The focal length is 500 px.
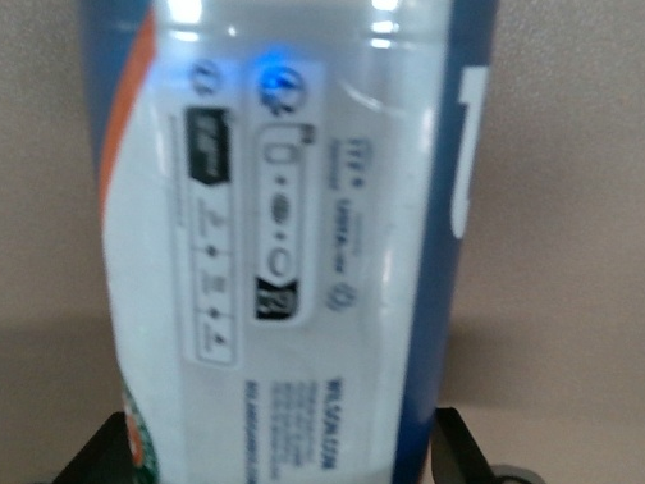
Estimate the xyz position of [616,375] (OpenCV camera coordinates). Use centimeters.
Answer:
(9.6, 4.4, 16.2)

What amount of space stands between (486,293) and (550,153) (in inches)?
1.79

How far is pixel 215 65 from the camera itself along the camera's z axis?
0.241 feet

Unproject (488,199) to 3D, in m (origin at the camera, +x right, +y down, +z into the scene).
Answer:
(0.047, -0.012, 0.141)

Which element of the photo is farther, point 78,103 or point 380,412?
point 78,103

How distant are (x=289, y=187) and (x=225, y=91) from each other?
1.8cm

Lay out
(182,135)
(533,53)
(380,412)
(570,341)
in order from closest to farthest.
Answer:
(182,135), (380,412), (533,53), (570,341)

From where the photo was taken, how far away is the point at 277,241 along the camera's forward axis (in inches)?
3.25

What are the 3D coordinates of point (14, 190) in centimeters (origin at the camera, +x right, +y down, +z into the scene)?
(-9.3, -1.6, 14.7)

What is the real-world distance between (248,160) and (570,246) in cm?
10.9

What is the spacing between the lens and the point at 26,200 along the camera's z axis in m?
0.148

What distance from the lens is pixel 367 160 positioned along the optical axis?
8.2cm

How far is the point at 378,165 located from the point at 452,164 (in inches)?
0.74

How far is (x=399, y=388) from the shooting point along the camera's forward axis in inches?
4.07

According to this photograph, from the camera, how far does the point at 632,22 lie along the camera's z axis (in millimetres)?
121

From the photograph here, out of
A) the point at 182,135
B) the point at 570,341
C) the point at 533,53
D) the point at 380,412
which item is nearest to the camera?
the point at 182,135

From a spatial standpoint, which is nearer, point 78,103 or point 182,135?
point 182,135

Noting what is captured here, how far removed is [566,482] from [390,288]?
14.1 centimetres

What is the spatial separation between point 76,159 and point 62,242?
0.028 m

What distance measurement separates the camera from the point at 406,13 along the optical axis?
0.258 ft

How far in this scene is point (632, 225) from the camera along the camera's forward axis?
5.58 inches

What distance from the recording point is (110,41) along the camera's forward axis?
7.8cm
